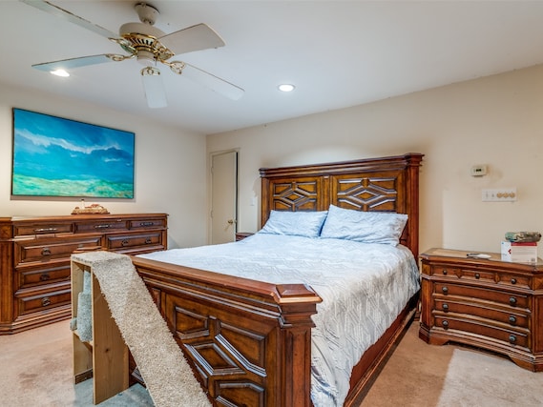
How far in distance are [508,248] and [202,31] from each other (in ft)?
8.67

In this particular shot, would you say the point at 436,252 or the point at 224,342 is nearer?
the point at 224,342

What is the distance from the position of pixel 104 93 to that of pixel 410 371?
3.91 m

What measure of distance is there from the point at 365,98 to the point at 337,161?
2.57 ft

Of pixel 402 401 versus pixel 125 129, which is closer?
pixel 402 401

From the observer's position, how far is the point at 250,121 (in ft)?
13.6

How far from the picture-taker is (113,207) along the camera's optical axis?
12.6 feet

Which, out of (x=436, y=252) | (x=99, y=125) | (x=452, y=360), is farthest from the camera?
(x=99, y=125)

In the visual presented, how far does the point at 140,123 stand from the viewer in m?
4.10

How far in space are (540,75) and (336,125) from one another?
193cm

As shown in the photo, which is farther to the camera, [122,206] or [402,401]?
[122,206]

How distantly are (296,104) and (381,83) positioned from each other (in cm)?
102

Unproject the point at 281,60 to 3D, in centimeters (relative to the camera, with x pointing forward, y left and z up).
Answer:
(236, -9, 120)

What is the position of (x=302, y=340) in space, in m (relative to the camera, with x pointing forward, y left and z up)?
(0.98, -0.11, -0.48)

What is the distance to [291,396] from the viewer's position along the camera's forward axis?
97 centimetres

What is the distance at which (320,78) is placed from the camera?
2687mm

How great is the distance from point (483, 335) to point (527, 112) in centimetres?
194

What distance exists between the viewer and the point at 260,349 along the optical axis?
1086mm

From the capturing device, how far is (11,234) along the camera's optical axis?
2.68m

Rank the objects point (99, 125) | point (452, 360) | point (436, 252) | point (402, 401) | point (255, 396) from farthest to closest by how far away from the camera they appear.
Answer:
point (99, 125) → point (436, 252) → point (452, 360) → point (402, 401) → point (255, 396)

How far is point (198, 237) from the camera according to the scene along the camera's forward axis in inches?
193

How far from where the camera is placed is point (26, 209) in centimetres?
315

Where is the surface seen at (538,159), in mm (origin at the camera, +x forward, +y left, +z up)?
(2330, -2299, 377)
